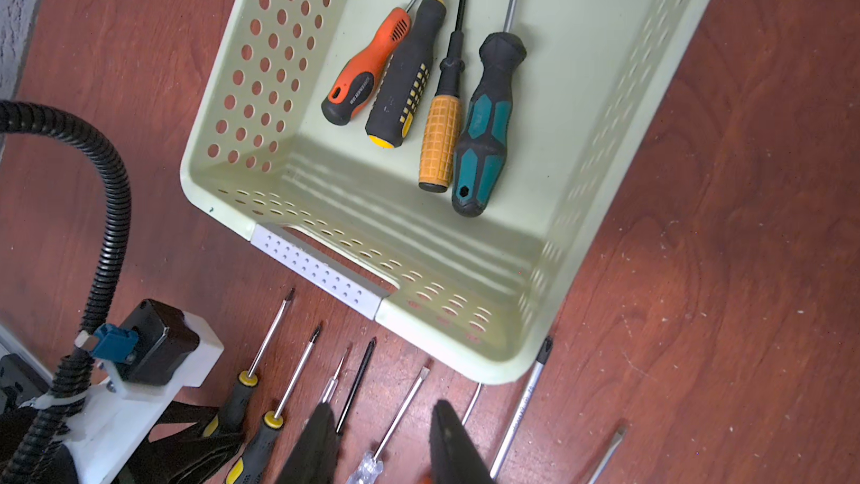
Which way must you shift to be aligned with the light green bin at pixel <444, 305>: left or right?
right
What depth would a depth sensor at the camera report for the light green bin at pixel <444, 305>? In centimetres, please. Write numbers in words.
eighteen centimetres
